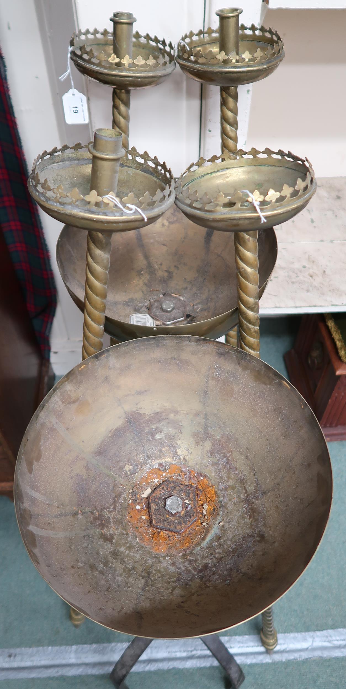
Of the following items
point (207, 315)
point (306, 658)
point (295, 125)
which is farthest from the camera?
point (295, 125)

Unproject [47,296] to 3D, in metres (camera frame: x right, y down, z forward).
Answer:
(-0.44, -0.17, 1.70)

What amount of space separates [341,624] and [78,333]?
1.24 meters

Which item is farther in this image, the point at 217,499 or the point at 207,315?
the point at 207,315

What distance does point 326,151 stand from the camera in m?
1.73

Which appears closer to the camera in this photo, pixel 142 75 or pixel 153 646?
pixel 142 75

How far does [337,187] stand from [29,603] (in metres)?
1.65

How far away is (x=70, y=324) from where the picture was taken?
1.79 metres

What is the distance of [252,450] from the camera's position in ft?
2.75

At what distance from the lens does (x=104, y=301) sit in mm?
840

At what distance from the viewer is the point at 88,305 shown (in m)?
0.83

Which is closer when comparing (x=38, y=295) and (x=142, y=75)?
(x=142, y=75)

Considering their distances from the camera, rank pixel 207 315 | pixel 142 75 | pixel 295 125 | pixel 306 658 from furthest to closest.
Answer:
pixel 295 125 > pixel 306 658 > pixel 207 315 > pixel 142 75

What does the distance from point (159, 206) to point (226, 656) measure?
1.06 metres

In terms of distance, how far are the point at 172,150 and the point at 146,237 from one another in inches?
8.3

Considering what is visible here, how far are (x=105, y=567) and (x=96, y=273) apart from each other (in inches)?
18.5

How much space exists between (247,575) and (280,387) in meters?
0.30

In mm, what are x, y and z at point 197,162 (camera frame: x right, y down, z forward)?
(41, -307, 816)

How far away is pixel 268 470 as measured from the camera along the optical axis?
2.67 ft

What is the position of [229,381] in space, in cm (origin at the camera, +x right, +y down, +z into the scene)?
(10, 7, 87)

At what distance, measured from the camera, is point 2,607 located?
135cm

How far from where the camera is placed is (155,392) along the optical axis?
90cm

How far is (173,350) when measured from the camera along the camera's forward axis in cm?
89
